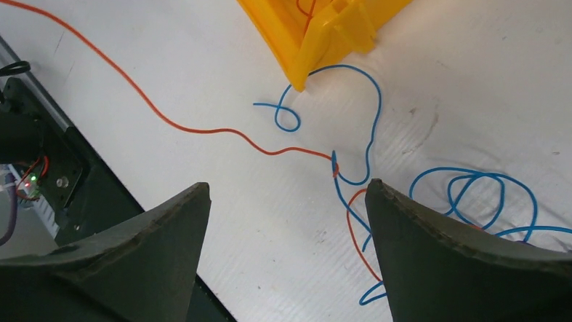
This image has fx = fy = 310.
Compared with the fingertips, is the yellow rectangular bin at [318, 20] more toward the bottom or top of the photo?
top
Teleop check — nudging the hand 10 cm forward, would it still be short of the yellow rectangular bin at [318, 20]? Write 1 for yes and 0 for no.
0
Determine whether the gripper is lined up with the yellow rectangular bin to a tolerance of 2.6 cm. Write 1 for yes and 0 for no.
0
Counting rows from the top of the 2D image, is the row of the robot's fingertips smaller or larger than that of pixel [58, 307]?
smaller
